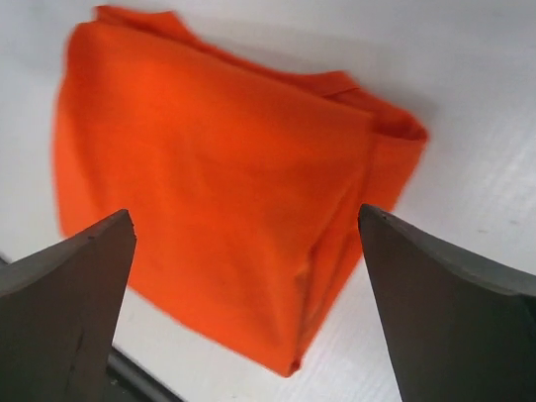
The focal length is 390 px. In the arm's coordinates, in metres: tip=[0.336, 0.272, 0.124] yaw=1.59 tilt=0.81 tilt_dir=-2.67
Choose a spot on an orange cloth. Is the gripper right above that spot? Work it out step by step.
Orange cloth: pixel (243, 164)
Spot straight below the gripper: (309, 176)
Offset right in the image ≈ -0.042 m
Offset up in the image ≈ 0.004 m
Image right, in the arm's axes = (cos(yaw), sin(yaw)) = (cos(1.59), sin(1.59)) = (-0.019, 1.000)
Image up, in the arm's axes = (-sin(yaw), cos(yaw)) = (-1.000, -0.019)
Move = offset right × image right + offset up × image up = -0.042 × (-0.019, 1.000) + 0.004 × (-1.000, -0.019) = (-0.003, -0.042) m
Target = tip + move = (0.336, 0.272) + (-0.003, -0.042) = (0.333, 0.230) m
Length of the move = √((-0.003)² + (-0.042)²) = 0.042 m
Lined up (within 0.02 m)? 0.042 ≥ 0.02, so no
